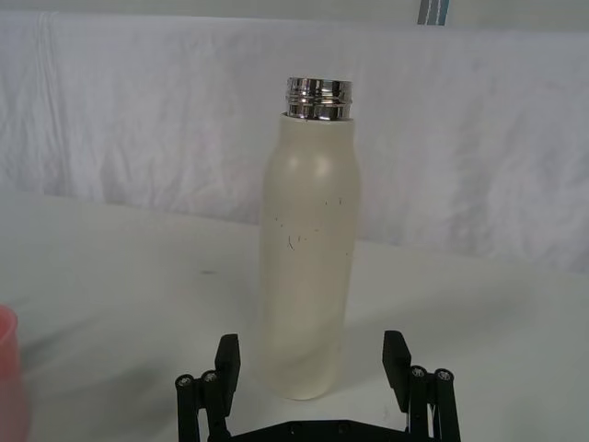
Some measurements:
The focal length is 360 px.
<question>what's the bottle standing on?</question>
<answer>a white surface</answer>
<question>Determine whether the thermos at <310, 239> is located at a distance greater than 10 centimetres from the camera.</question>
<answer>yep</answer>
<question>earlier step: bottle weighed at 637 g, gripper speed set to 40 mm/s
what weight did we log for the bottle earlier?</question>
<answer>The bottle was logged at 637 g.</answer>
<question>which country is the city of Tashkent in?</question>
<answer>Uzbekistan</answer>
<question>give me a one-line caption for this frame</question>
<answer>An uncapped off-white bottle with a shiny metal neck stands in front of a black gripper.</answer>
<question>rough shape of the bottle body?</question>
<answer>tall cylinder, narrowing at the top</answer>
<question>Now determine: the surface at <86, 332> or the surface at <490, 124>, which is farther from the camera?</question>
<answer>the surface at <490, 124></answer>
<question>Tell me whether the surface at <314, 398> is closer to the camera than the surface at <118, 186>.</question>
<answer>yep</answer>
